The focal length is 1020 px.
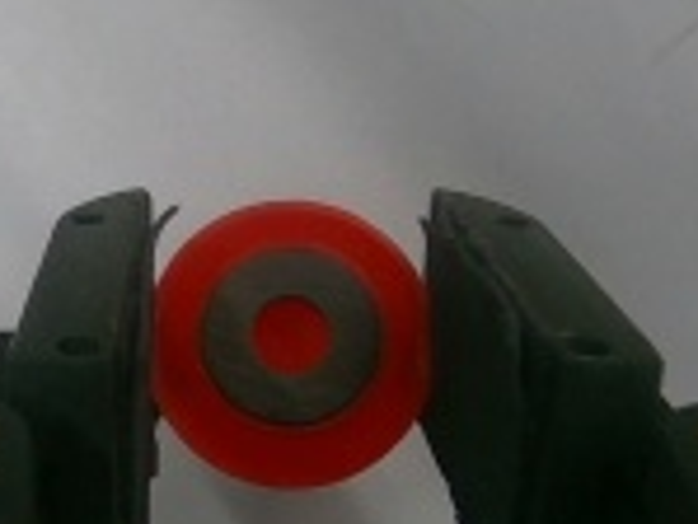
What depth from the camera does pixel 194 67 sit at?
14.7 cm

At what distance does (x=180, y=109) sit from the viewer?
14.5 centimetres

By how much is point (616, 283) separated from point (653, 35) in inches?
1.55

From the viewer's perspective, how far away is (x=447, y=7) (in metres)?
0.154

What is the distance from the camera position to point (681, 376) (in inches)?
5.52

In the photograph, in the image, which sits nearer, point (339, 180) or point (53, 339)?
point (53, 339)

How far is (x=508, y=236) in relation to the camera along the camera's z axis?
95mm

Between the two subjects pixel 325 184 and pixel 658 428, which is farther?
pixel 325 184

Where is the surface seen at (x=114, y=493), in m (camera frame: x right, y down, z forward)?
(-0.017, 0.017, 0.073)

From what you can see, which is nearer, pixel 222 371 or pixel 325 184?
pixel 222 371

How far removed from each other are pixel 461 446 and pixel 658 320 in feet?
0.202

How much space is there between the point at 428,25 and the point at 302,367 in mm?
77

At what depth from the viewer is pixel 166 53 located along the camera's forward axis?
0.483ft

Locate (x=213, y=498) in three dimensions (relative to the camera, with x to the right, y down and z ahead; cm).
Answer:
(-1.8, 3.0, 12.9)

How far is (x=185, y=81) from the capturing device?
146 mm

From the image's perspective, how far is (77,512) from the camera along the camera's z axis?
2.83 inches

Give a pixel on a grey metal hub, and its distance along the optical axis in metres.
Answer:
(292, 348), 0.093 metres

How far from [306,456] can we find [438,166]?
0.212 feet
